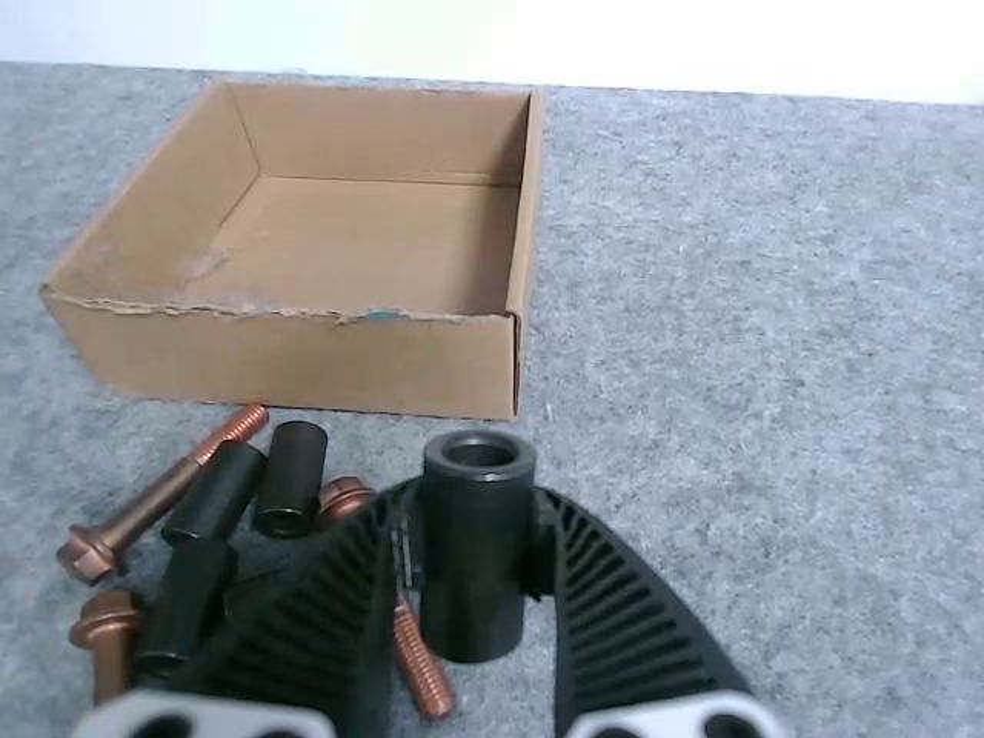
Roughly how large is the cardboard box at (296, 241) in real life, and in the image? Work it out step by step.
Actual span ≈ 15.1 cm
Edge pixels: (88, 229), (530, 256)
Span in the image = sqrt((530 - 88)^2 + (256 - 229)^2) = 443 px
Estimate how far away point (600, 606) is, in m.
0.09
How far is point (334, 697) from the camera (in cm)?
7.9
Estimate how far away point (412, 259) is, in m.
0.31
